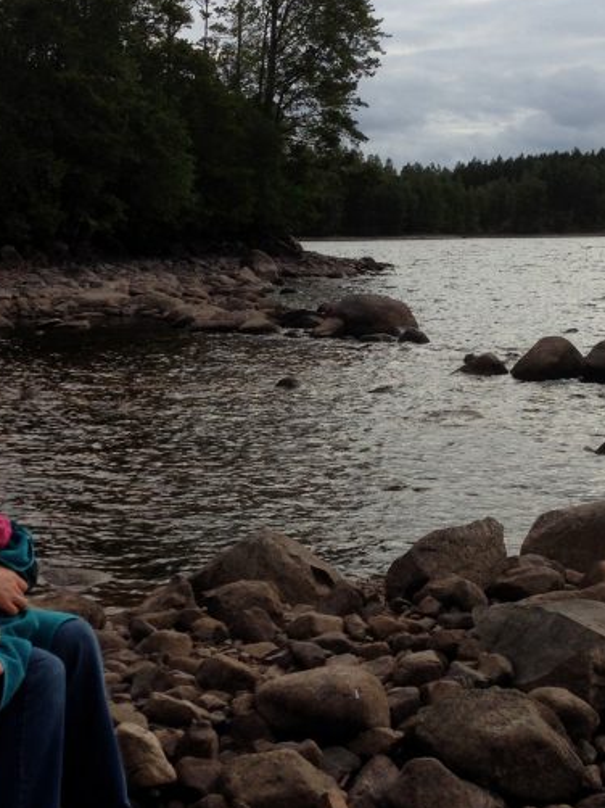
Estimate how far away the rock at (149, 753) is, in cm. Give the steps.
Endpoints: (134, 722), (152, 793)
Actual size ≈ 28.8 cm
Apparent size = √((152 − 134)² + (793 − 722)²) = 73 px
Focal length ≈ 1240 px
Depth = focal length × actual size / apparent size = 1240 × 28.8 / 73 = 489.2 cm
